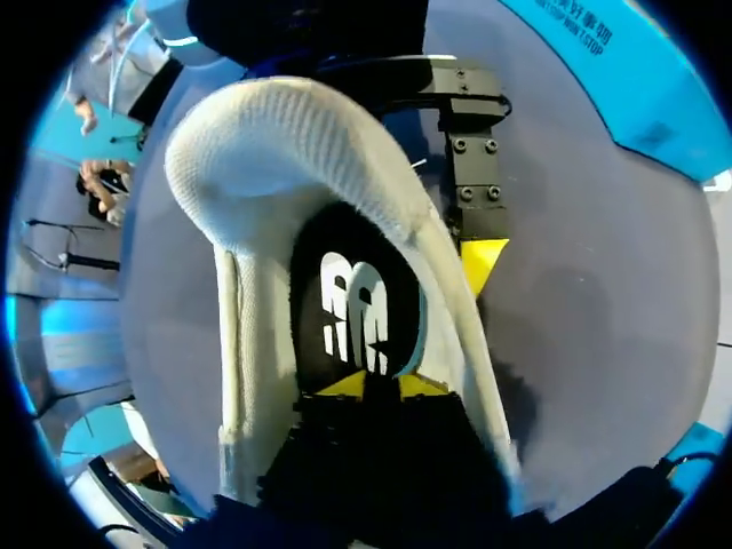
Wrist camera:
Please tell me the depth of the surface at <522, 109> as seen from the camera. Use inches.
Roughly 5.1 inches from the viewpoint.
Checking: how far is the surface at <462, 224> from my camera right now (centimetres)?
8.7 centimetres or so.
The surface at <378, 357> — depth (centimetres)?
Close to 10.6 centimetres.
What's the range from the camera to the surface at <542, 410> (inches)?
It's roughly 4.6 inches from the lens.
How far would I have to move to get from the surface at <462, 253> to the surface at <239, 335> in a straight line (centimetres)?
approx 8.6 centimetres
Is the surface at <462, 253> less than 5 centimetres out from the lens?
No.
